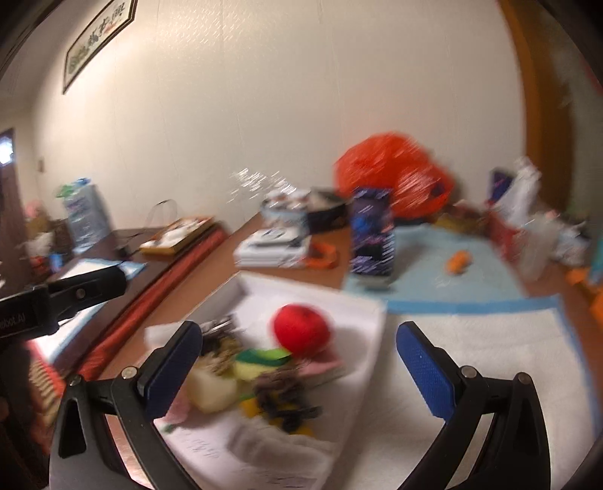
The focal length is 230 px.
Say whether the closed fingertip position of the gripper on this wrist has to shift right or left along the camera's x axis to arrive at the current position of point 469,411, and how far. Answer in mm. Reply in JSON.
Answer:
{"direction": "right", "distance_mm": 51}

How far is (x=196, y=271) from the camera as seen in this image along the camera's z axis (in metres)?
0.482

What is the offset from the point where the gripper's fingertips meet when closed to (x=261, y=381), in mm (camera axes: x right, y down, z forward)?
(-35, 78, 58)

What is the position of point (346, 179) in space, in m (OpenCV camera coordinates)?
(0.121, -0.191, 0.567)

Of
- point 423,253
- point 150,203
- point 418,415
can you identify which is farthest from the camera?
point 150,203

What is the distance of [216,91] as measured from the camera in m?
0.689

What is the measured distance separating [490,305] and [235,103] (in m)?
0.959

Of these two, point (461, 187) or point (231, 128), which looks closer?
point (461, 187)

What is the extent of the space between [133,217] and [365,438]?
146.4 centimetres

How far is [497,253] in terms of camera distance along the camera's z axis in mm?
432

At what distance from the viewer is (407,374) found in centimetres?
23.4

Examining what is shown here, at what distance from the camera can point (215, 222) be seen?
0.970m

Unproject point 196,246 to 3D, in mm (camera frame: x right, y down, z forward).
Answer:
(-384, -31, 812)

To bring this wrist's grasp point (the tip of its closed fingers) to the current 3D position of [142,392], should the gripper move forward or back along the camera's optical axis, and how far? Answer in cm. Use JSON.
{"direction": "back", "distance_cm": 7.4}

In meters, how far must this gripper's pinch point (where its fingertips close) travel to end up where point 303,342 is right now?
0.100

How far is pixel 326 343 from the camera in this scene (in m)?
0.226

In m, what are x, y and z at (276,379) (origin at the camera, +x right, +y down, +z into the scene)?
(-0.021, 0.113, 0.188)

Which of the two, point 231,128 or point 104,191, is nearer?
point 231,128

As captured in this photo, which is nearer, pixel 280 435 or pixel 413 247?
pixel 280 435

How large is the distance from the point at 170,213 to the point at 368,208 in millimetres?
1005

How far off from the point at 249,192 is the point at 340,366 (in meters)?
0.681

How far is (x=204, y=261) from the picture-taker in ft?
1.698

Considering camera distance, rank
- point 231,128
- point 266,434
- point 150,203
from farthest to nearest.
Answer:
1. point 150,203
2. point 231,128
3. point 266,434

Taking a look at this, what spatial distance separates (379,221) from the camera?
0.387m

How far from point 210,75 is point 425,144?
0.840m

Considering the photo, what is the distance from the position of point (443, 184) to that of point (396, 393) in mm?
480

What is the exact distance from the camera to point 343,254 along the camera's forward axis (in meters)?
0.497
